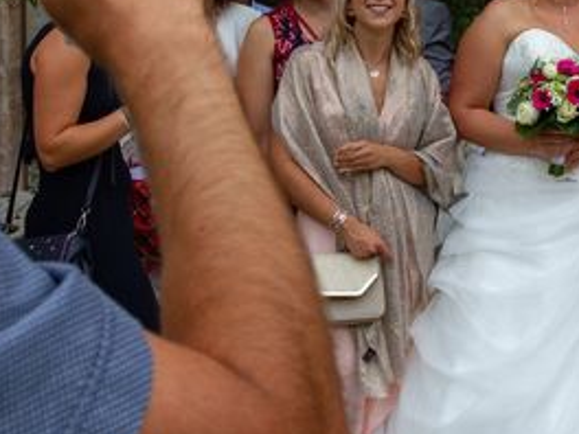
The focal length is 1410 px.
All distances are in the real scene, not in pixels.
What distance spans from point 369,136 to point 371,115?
0.08m

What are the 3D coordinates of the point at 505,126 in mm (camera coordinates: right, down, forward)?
(805, -338, 5204)

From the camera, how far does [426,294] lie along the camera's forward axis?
5.06m

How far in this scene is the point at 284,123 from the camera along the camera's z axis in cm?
502

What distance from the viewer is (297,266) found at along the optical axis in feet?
3.58

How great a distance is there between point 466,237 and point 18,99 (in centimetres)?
433

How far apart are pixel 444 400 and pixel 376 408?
28 centimetres

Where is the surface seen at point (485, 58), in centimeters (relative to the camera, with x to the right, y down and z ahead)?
(75, -61, 533)

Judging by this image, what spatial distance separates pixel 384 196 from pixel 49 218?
121cm

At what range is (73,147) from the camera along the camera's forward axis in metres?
4.33

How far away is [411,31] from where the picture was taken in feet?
16.9

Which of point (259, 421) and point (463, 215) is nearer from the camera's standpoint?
point (259, 421)

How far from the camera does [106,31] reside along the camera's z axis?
116 cm

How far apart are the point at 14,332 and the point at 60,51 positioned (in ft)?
11.5

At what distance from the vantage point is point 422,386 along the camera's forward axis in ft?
16.0

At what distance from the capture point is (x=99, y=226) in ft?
14.5

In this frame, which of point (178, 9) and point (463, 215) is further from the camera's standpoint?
point (463, 215)

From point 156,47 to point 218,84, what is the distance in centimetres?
6

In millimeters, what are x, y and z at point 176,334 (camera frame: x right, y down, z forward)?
(-85, 88, 1077)

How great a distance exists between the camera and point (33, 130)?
14.6 feet
